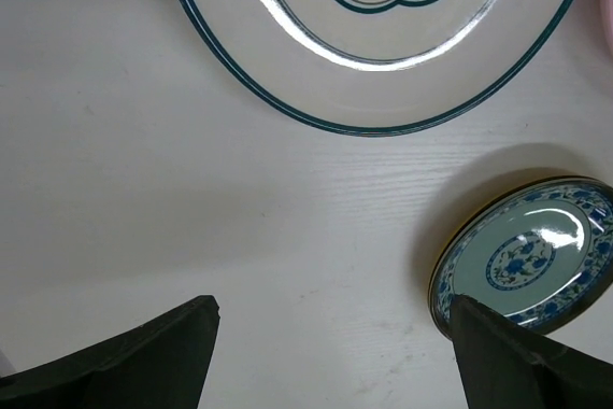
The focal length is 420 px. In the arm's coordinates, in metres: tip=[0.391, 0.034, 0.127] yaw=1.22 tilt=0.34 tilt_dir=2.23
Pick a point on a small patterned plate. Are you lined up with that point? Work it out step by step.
Small patterned plate: at (539, 256)
Going straight down, the gripper lands at: (300, 178)
Offset right in the image ≈ 0.168 m
Offset up in the image ≈ -0.074 m
Image right, in the arm's axes = (cos(yaw), sin(yaw)) = (cos(1.22), sin(1.22)) = (0.344, 0.939)
Image up, in the arm's axes = (-sin(yaw), cos(yaw)) = (-0.939, 0.344)
Move = offset right · image right + offset up · image up = 0.168 · (0.344, 0.939) + (-0.074) · (-0.939, 0.344) = (0.127, 0.132) m
Goal = tip + move = (0.391, 0.034) + (0.127, 0.132) = (0.518, 0.166) m
Length of the move = √(0.127² + 0.132²) = 0.183 m
Lined up (within 0.02 m)? 0.183 ≥ 0.02, so no
